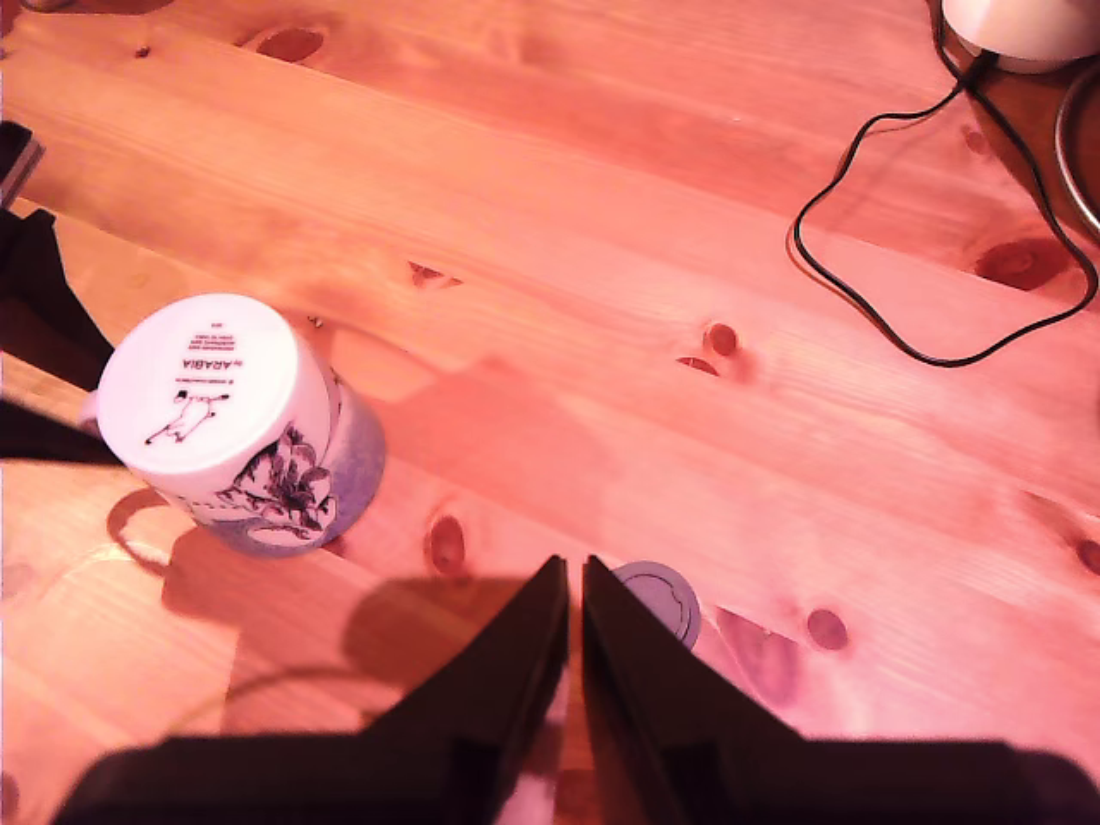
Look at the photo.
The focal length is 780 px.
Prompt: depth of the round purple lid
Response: roughly 268 mm

